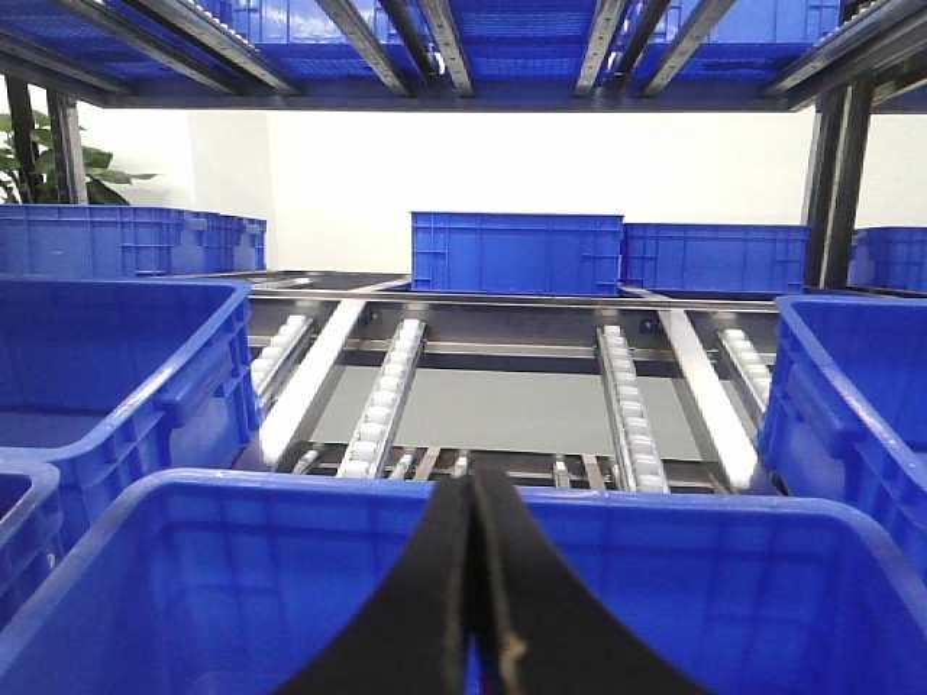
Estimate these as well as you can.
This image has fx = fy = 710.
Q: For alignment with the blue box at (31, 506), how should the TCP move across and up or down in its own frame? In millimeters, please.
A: left 251 millimeters and down 169 millimeters
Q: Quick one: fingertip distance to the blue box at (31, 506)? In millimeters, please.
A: 395 millimeters
